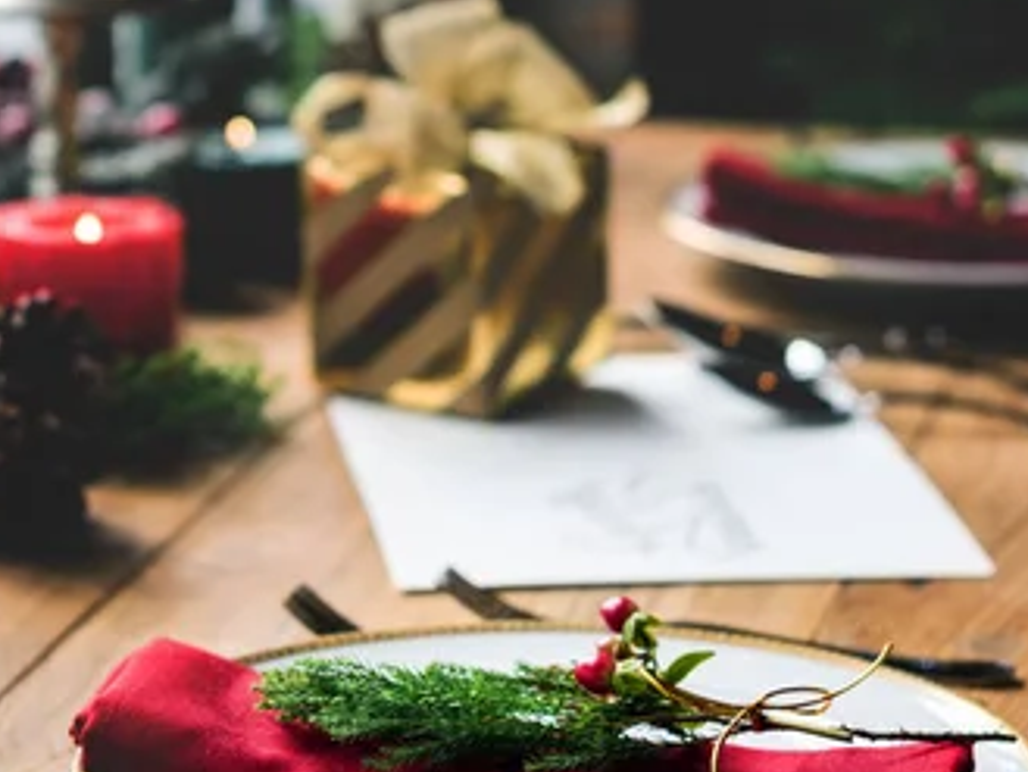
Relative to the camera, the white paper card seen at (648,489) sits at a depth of 1.56 m.
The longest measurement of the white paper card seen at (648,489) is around 0.21 m.
